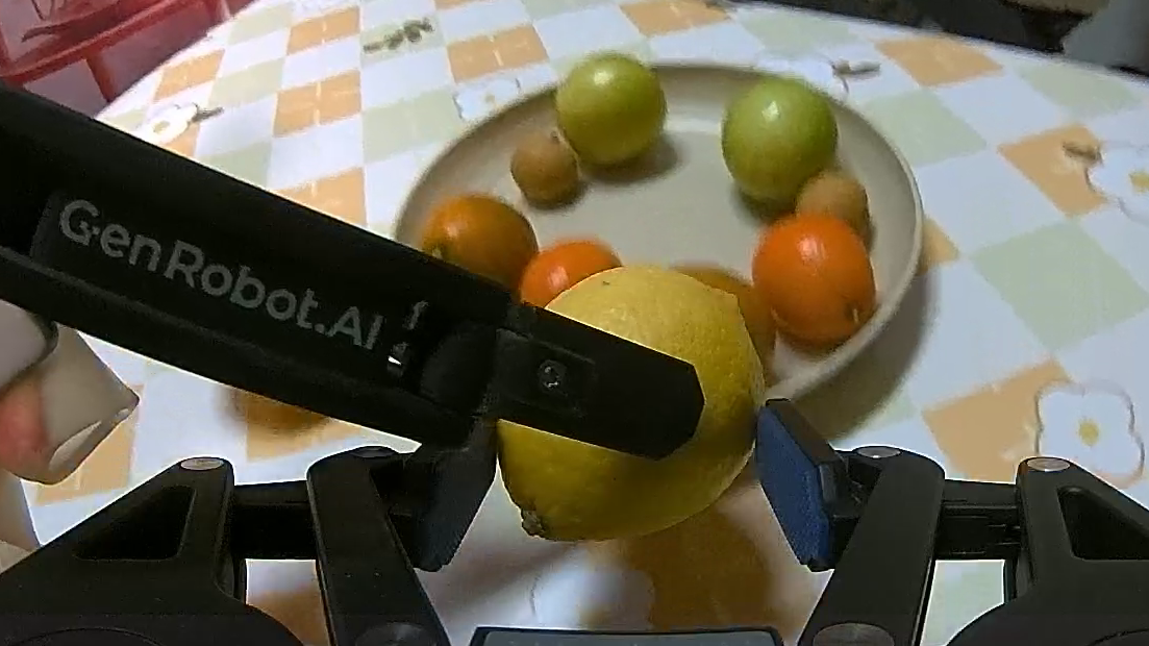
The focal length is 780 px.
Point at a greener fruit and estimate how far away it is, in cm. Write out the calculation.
Pixel: (612, 105)
Edges: (587, 60), (636, 158)
Span in pixels = sqrt((636 - 587)^2 + (158 - 60)^2) = 110 px
Real span: about 4.6 cm
Distance = focal length * real span / span in pixels = 780 * 4.6 / 110 = 32.6 cm
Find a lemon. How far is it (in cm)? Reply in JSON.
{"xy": [577, 491], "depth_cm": 13.6}
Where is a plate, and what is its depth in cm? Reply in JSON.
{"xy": [675, 208], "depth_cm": 31.5}
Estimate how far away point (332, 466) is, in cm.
9.3
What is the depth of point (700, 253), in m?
0.30
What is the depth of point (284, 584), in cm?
21.2
